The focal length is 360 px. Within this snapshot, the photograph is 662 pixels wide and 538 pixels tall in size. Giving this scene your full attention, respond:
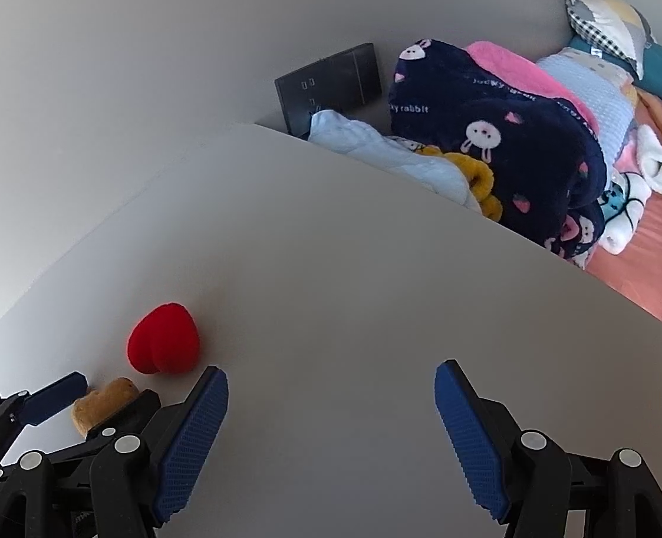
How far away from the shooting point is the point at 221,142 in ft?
1.228

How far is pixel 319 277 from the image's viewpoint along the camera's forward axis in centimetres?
22.6

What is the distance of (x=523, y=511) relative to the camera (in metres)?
0.051

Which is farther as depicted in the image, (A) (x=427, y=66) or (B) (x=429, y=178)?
(A) (x=427, y=66)

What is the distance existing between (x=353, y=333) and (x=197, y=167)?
0.836 feet

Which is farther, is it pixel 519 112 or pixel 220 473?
pixel 519 112

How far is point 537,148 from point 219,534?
42.6cm

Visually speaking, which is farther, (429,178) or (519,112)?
(519,112)

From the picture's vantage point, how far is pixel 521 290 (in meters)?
0.194

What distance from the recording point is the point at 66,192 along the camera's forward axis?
278mm

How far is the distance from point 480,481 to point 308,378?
12.2cm

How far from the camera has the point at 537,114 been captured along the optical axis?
33.9cm

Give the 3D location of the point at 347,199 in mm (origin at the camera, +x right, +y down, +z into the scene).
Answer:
(12, -53, 271)

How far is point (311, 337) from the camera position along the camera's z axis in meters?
0.200

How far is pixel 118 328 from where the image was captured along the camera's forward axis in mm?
227

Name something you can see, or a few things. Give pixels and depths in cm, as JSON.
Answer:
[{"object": "heart", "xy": [163, 339], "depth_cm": 18.8}, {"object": "brown toy", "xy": [104, 403], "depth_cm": 15.7}]

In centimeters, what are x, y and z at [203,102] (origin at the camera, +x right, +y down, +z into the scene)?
(-13.6, -17.8, 34.0)

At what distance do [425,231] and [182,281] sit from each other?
6.83 inches
